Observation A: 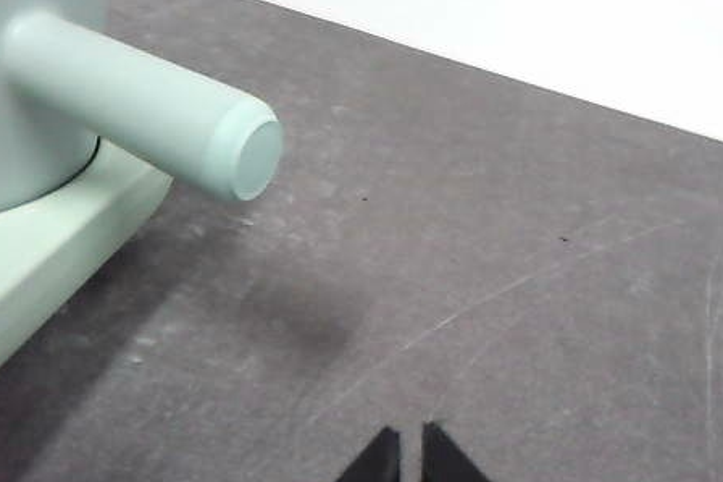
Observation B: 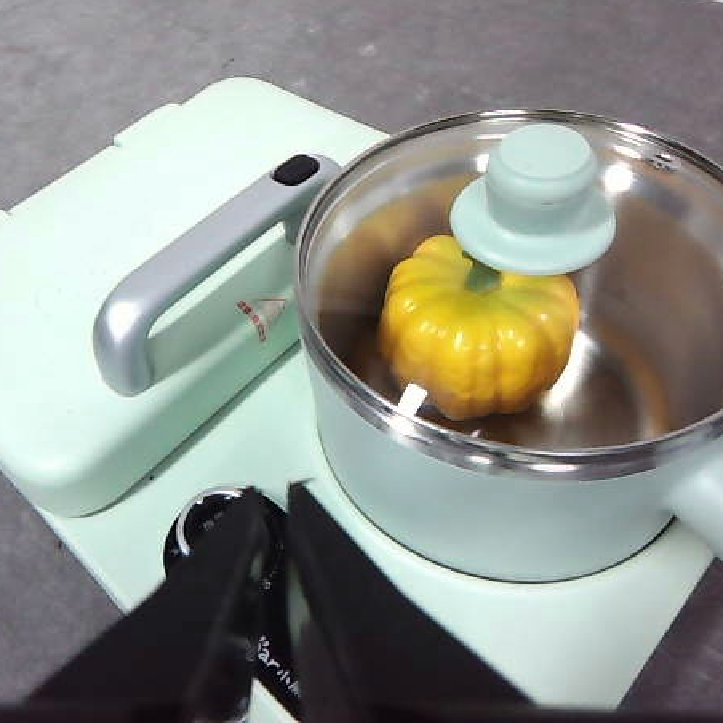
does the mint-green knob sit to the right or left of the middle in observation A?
Left.
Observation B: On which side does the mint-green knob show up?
Right.
